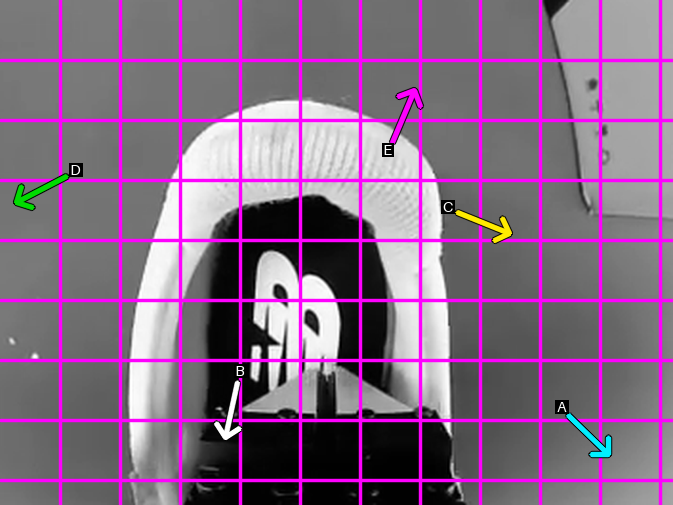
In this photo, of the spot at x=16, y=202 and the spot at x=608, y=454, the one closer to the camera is the spot at x=16, y=202.
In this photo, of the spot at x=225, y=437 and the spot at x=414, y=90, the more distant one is the spot at x=414, y=90.
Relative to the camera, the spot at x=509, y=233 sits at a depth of 8 inches.
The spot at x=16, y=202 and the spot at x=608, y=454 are 15 inches apart.
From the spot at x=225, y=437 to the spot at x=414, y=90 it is 7 inches.
